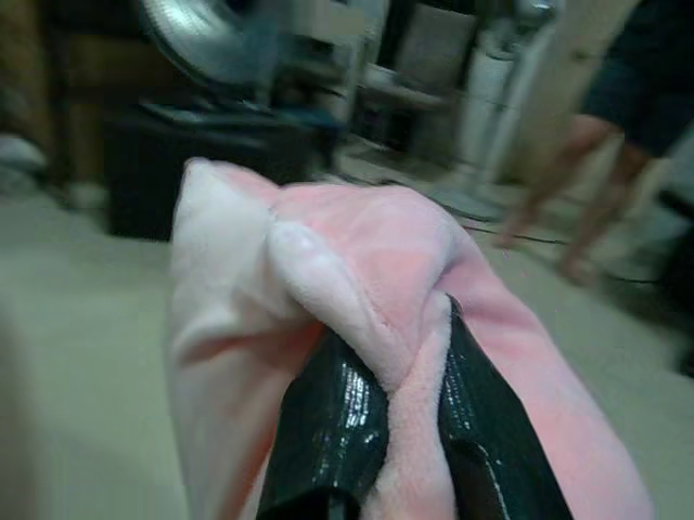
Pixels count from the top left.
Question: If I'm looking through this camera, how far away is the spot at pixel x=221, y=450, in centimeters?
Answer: about 11.6 centimeters

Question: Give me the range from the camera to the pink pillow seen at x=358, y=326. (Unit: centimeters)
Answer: about 6.5 centimeters

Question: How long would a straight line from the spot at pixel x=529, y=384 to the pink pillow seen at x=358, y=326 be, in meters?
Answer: about 0.064 meters

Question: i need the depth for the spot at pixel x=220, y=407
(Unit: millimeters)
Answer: about 121 millimeters

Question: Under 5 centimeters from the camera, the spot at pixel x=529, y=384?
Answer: no

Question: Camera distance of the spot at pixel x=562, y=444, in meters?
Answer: about 0.097 meters

